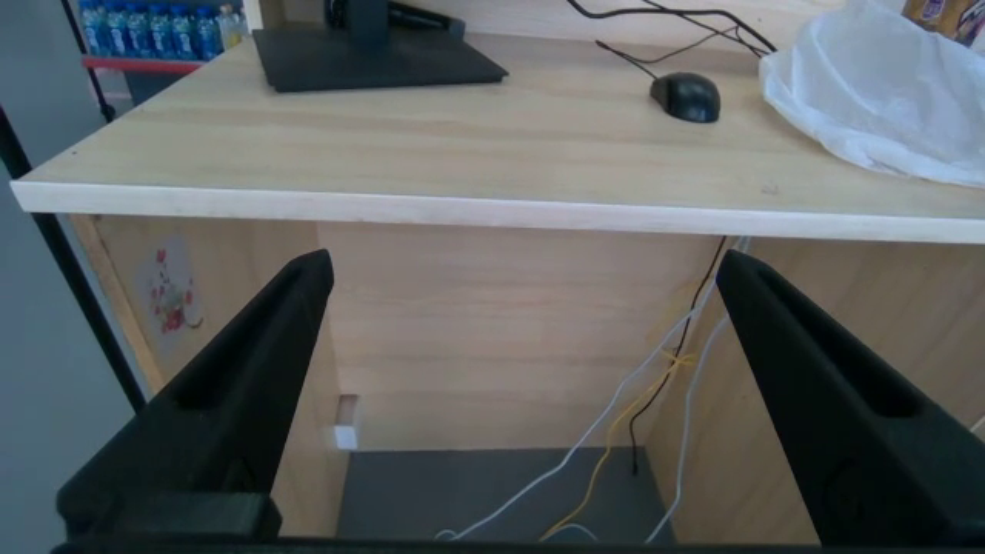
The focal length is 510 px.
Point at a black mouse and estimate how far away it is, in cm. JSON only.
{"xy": [687, 97], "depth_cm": 47.9}
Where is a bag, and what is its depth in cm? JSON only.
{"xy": [884, 93], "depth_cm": 40.0}
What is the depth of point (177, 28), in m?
1.499
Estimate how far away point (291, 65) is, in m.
0.477
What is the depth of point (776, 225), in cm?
33.1
